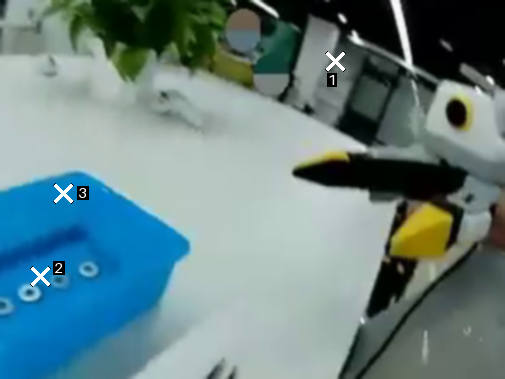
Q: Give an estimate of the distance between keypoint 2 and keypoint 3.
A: 71 mm.
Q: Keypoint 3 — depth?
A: 259 mm.
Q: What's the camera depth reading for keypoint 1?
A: 5353 mm.
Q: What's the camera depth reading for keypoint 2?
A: 219 mm.
